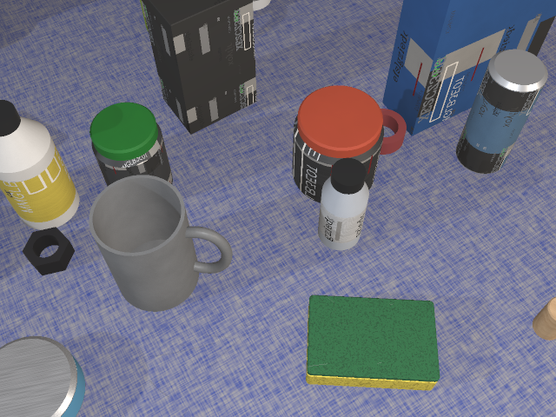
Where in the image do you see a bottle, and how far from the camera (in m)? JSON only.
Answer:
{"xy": [343, 205], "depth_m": 0.558}

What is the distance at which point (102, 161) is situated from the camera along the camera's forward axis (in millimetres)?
583

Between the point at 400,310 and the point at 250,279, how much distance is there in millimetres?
145

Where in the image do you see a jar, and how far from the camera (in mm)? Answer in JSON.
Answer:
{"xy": [129, 143], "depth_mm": 570}

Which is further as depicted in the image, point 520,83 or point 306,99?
point 306,99

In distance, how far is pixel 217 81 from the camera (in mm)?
660

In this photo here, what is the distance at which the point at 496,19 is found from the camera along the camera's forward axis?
0.60 metres

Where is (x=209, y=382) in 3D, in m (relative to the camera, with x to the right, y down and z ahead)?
(-0.060, 0.152, 0.552)

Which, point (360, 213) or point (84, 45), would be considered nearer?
point (360, 213)

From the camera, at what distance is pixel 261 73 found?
2.459 feet

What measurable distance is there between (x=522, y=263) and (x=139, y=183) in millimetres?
372

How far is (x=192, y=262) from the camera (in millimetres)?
569

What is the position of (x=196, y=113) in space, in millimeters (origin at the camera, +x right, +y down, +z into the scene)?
(-87, -102, 678)

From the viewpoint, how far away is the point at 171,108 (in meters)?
0.71

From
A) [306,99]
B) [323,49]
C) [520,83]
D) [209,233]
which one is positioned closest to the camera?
[209,233]

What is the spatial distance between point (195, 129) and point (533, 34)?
0.37m

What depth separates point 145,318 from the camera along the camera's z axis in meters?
0.58

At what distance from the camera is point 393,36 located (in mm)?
783

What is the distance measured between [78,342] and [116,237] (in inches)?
3.97
